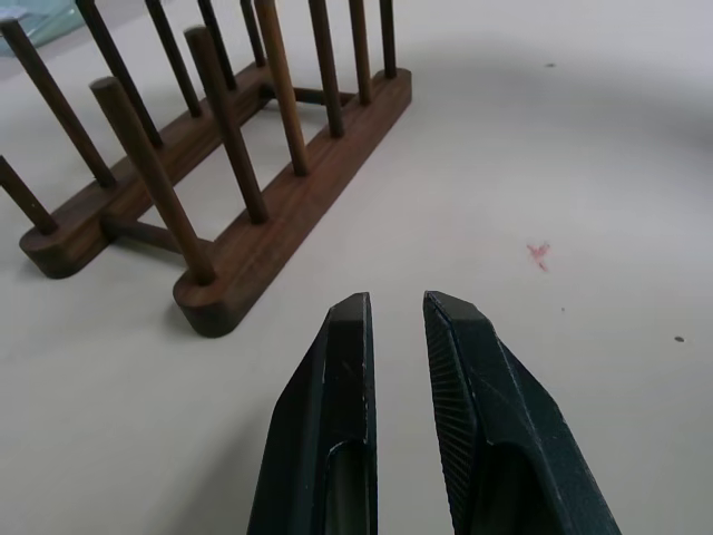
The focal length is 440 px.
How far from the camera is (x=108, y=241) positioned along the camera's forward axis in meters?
0.222

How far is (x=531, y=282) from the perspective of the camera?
0.568ft

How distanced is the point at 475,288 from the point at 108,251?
178mm

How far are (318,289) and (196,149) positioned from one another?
0.139m

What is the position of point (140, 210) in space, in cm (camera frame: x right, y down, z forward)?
(-11.5, -3.2, 23.4)

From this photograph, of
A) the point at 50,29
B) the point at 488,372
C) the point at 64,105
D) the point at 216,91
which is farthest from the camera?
the point at 50,29

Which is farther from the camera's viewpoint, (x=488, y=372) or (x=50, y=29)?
(x=50, y=29)

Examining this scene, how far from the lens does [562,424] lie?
0.209ft

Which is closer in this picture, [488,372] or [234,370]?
[488,372]

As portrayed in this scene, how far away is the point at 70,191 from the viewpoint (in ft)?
0.846

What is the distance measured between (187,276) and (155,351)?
3.1 centimetres

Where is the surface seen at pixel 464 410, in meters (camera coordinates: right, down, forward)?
(0.016, 0.021, 0.066)

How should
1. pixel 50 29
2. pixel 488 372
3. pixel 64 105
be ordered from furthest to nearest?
pixel 50 29
pixel 64 105
pixel 488 372

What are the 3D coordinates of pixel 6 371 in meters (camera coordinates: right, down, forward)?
(-0.138, 0.040, 0.170)

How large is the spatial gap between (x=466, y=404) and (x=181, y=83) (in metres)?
0.267

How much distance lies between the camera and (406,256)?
191 mm

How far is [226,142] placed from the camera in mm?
167

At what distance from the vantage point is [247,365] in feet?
0.530

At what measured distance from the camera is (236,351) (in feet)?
0.547

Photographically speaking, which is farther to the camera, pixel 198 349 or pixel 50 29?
pixel 50 29

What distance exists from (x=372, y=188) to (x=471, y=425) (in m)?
0.179

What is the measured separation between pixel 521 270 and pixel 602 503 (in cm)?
13.1

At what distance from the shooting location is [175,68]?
0.256 metres
